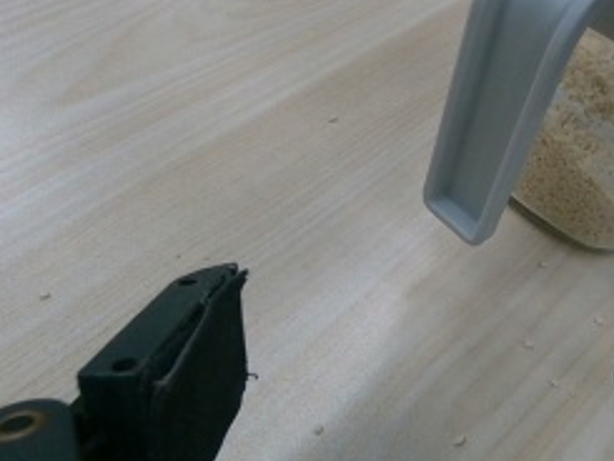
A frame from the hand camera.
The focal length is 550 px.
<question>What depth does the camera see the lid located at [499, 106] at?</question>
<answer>4.6 in</answer>
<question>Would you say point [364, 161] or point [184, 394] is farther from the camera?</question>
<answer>Point [364, 161]</answer>
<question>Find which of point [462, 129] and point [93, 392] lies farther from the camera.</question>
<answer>Point [462, 129]</answer>
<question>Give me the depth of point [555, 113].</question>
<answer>5.6 in</answer>
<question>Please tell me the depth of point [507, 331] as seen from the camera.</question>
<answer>5.9 in</answer>
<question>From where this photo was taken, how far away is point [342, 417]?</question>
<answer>5.4 in</answer>
